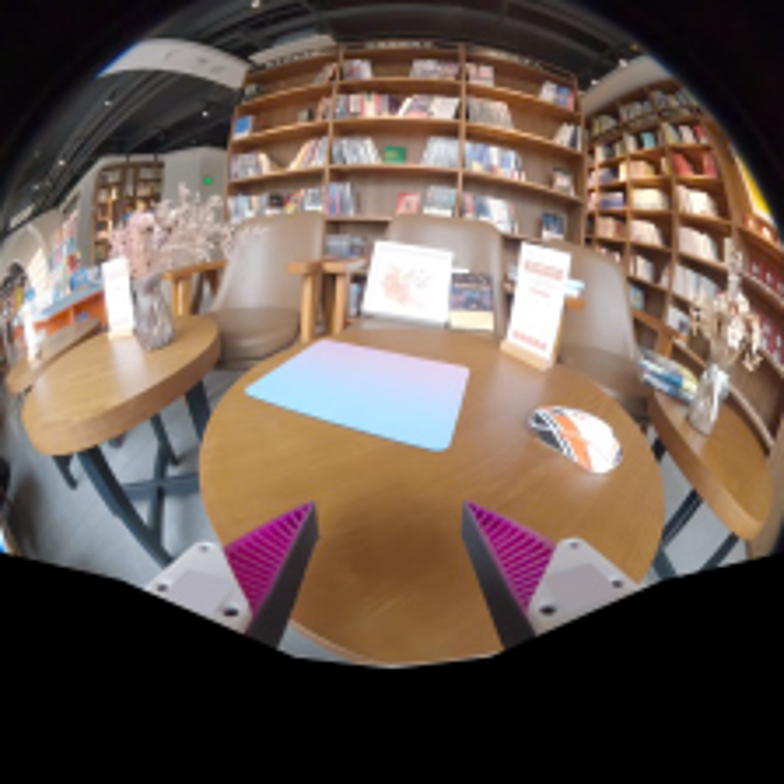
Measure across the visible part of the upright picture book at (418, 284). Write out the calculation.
True span ≈ 28.2 cm
Edge pixels: (370, 276), (449, 289)
Apparent span = √((449 - 370)² + (289 - 276)²) = 80 px
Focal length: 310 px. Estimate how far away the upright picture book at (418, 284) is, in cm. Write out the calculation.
Distance from the camera = focal length × true span / apparent span = 310 × 28.2 / 80 = 109.3 cm
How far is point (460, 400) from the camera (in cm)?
38.9
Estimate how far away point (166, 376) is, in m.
0.379
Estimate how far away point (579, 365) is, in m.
0.809
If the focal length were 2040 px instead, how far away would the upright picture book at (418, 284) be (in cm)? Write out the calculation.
Distance from the camera = focal length × true span / apparent span = 2040 × 28.2 / 80 = 719.1 cm
